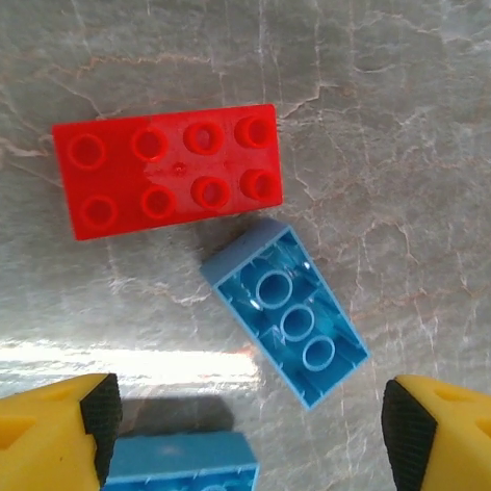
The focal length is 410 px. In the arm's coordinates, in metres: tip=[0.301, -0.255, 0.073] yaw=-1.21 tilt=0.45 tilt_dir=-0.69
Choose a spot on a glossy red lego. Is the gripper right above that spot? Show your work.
Glossy red lego: at (139, 173)
Going straight down, the gripper lands at: (188, 303)
Gap right in the picture ≈ -0.016 m
Gap up in the picture ≈ 0.049 m
Picture right, in the arm's axes = (cos(yaw), sin(yaw)) = (cos(-1.21), sin(-1.21)) = (0.353, -0.936)
Picture up, in the arm's axes = (-sin(yaw), cos(yaw)) = (0.936, 0.353)
Move = gap right · picture right + gap up · picture up = -0.016 · (0.353, -0.936) + 0.049 · (0.936, 0.353) = (0.040, 0.032) m
New position = tip + move = (0.301, -0.255) + (0.040, 0.032) = (0.341, -0.223) m
Length of the move = √(0.040² + 0.032²) = 0.051 m
Lined up (within 0.02 m)? 0.051 ≥ 0.02, so no
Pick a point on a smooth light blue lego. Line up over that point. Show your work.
Smooth light blue lego: at (264, 275)
Going straight down, the gripper lands at: (188, 303)
Gap right in the picture ≈ 0.021 m
Gap up in the picture ≈ 0.015 m
Picture right, in the arm's axes = (cos(yaw), sin(yaw)) = (cos(-1.21), sin(-1.21)) = (0.353, -0.936)
Picture up, in the arm's axes = (-sin(yaw), cos(yaw)) = (0.936, 0.353)
Move = gap right · picture right + gap up · picture up = 0.021 · (0.353, -0.936) + 0.015 · (0.936, 0.353) = (0.021, -0.014) m
New position = tip + move = (0.301, -0.255) + (0.021, -0.014) = (0.322, -0.269) m
Length of the move = √(0.021² + (-0.014)²) = 0.025 m
Lined up before moving (within 0.02 m)? 0.025 ≥ 0.02, so no
